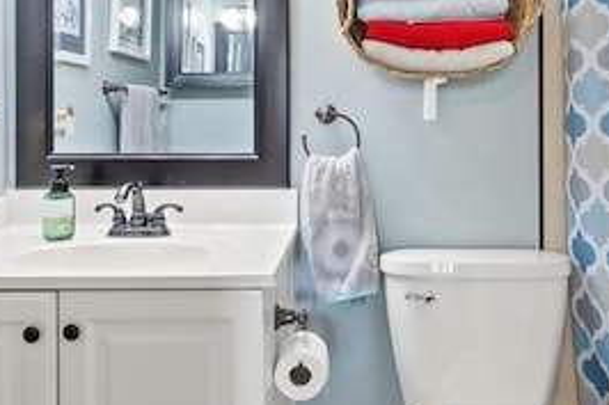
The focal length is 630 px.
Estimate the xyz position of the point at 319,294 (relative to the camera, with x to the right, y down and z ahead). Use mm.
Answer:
(46, 229, 1705)

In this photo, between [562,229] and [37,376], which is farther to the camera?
[562,229]

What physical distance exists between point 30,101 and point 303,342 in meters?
1.04

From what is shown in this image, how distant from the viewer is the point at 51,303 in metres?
1.22

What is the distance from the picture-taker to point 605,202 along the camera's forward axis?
1.54 metres

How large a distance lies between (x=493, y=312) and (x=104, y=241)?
974 millimetres

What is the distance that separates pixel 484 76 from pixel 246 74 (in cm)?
66

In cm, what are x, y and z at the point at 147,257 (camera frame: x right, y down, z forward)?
(-37, 12, 160)

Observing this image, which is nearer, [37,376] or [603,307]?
[37,376]

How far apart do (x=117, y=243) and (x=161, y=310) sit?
46cm

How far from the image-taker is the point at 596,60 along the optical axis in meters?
1.53

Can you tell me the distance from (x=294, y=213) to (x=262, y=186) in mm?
117

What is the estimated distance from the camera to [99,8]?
5.74 feet

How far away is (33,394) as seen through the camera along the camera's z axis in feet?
4.09

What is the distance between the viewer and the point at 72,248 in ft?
5.22

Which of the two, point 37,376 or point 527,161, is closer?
point 37,376

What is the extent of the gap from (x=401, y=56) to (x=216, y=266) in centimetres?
75

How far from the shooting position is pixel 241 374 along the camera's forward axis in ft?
3.99

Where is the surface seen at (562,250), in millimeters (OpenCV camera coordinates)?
(718, 127, 1740)

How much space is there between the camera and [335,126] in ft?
5.76

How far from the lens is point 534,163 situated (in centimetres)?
172
